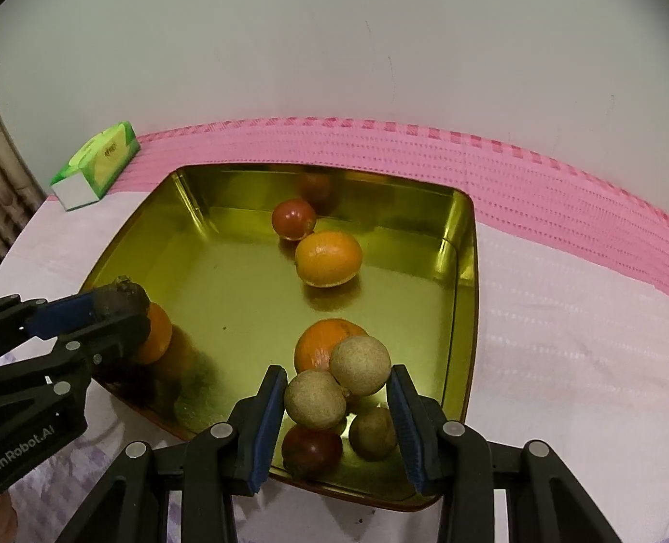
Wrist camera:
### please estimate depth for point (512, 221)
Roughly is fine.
I'd estimate 219 mm.

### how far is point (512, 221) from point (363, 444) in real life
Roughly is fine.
Somewhere around 210 mm.

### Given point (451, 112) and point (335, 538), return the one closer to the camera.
Point (335, 538) is closer.

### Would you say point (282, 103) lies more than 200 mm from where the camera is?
Yes

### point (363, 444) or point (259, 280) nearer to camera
Point (363, 444) is nearer the lens.

